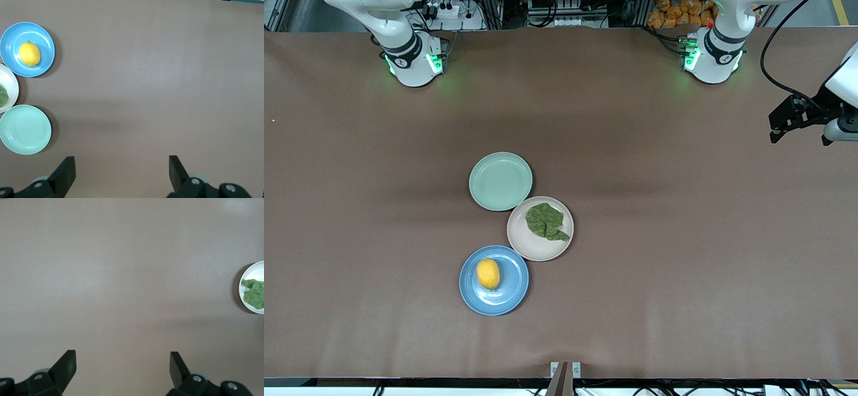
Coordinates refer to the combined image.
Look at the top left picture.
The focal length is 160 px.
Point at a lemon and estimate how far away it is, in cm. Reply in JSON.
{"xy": [30, 53], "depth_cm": 54.7}
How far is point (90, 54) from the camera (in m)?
0.61
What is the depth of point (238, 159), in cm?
67.1
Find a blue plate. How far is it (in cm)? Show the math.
Pixel: (13, 37)
Endpoints: (27, 21), (27, 77)
Span in pixels = 77 - 21 = 56 px
Real span ≈ 20.1 cm
Depth = focal length × real span / span in pixels = 160 × 20.1 / 56 = 57.4 cm
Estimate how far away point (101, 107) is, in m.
0.64
